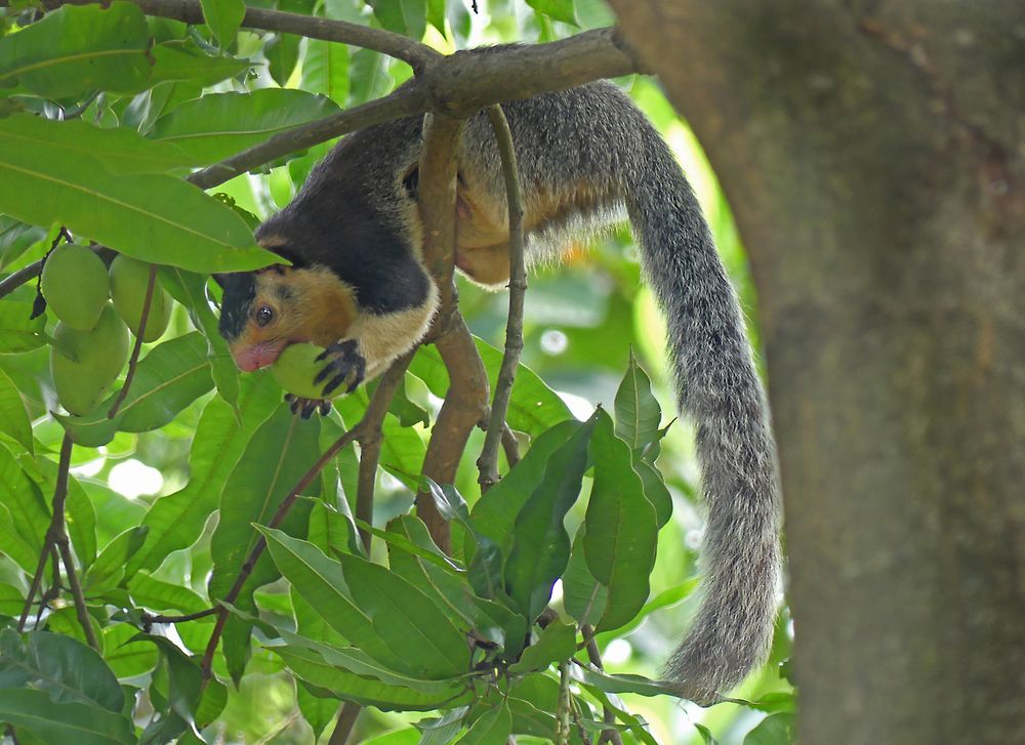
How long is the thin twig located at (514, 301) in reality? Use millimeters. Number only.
224
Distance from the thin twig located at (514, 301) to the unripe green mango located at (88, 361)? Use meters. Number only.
0.257
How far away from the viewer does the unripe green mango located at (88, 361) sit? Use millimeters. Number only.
1008
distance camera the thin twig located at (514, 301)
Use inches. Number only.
43.9
